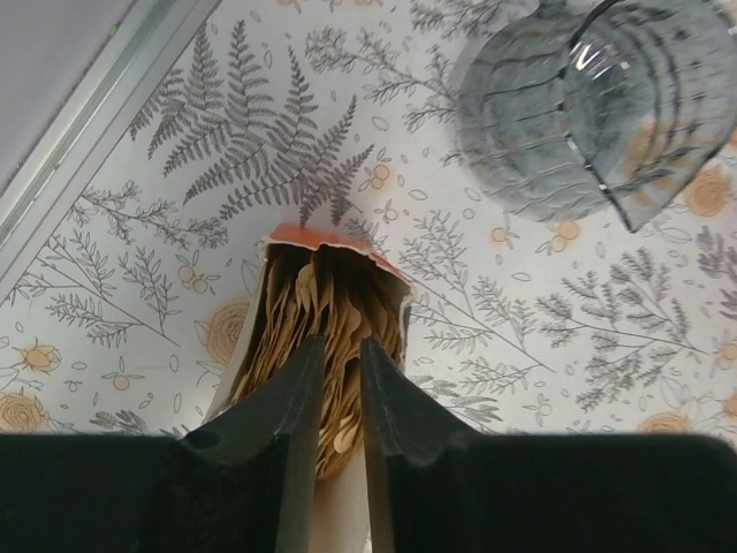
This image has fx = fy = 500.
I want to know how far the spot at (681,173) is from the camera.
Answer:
I'd say 20.7 centimeters.
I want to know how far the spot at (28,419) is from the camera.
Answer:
I'd say 28.3 centimeters.
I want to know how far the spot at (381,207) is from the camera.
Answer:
I'd say 28.4 centimeters.
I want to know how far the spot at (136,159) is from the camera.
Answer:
I'd say 26.7 centimeters.
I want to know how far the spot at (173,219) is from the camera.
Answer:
I'd say 27.4 centimeters.
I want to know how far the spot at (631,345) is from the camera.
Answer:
I'd say 31.5 centimeters.
